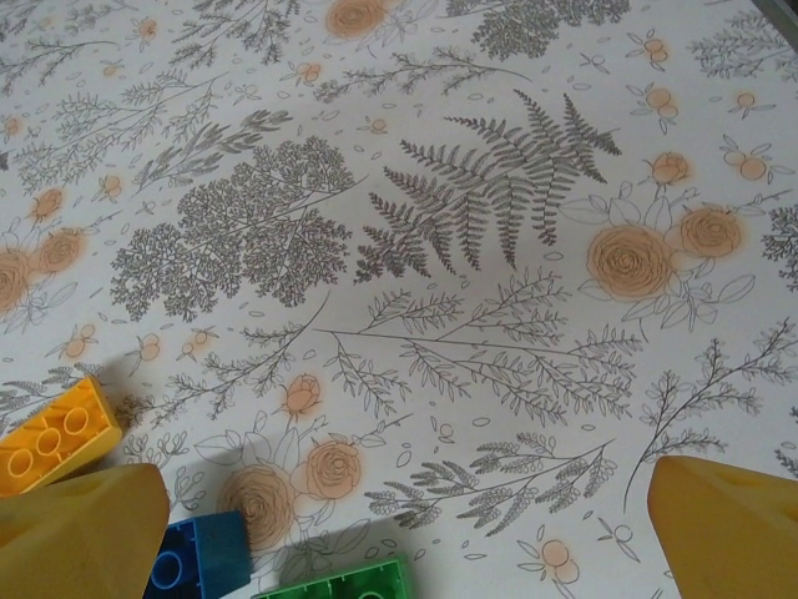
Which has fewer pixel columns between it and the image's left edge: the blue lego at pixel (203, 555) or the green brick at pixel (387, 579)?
the blue lego
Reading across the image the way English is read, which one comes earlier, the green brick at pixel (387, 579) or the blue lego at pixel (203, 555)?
the blue lego
